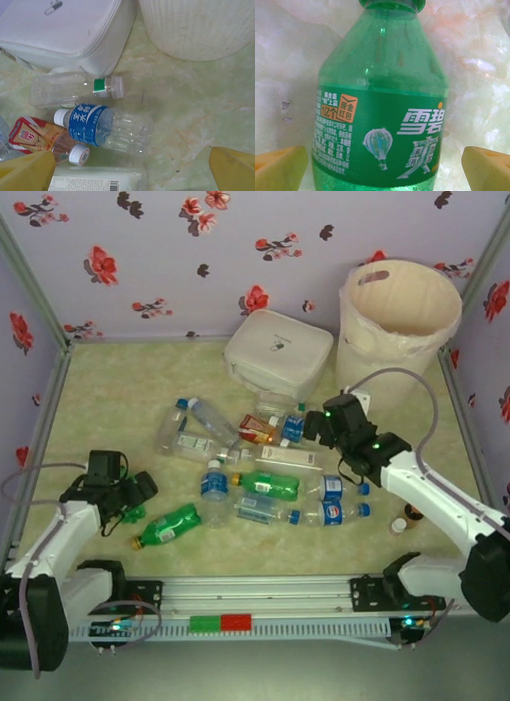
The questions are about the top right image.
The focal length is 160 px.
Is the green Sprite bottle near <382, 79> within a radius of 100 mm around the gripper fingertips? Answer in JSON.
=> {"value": true}
